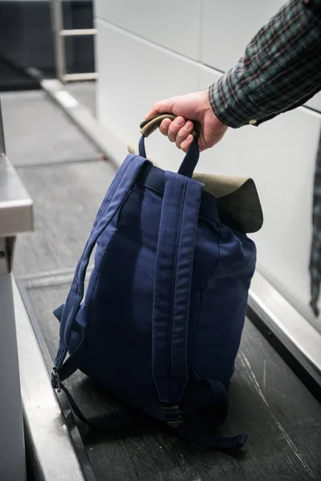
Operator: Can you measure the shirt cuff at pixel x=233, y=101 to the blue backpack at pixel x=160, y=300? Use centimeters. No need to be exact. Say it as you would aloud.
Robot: thirty-four centimetres
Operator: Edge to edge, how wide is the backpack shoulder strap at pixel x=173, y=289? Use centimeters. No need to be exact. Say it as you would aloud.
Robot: five centimetres
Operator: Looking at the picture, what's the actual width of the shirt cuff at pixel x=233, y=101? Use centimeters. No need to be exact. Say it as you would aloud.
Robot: six centimetres
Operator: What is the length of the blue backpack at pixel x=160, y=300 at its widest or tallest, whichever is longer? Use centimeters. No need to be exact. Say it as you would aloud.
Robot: fifty-one centimetres
